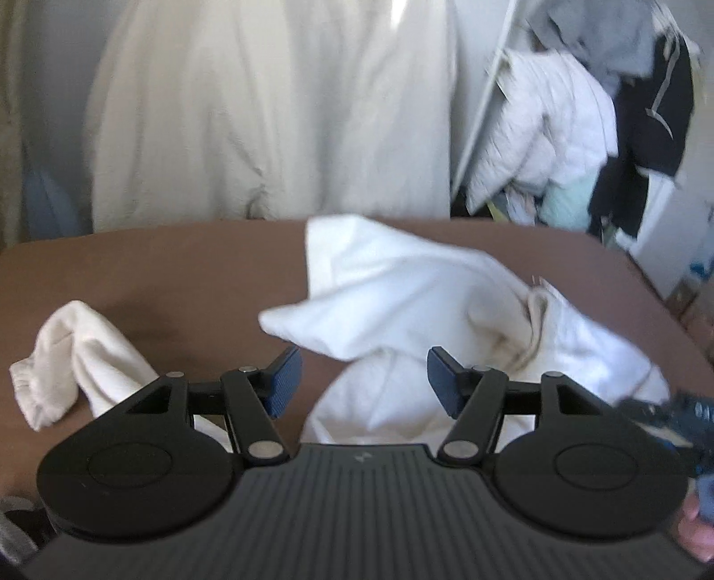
Depth estimate for the brown table located at x=179, y=268, please. Report lengths in centimetres.
=> About 36.9 centimetres
Taking depth into account, what's the distance between the pale curtain located at x=268, y=112 and the brown table located at x=179, y=268, in centimetres?
=> About 34.7 centimetres
Checking: how far is the pale curtain located at x=268, y=112 from my camera right now, in centimetres?
=> About 52.9 centimetres
Given the surface at x=403, y=123 and the surface at x=588, y=478, return the one closer to the camera.
=> The surface at x=588, y=478
Which is further off, the surface at x=334, y=239 or the surface at x=165, y=211?
=> The surface at x=165, y=211
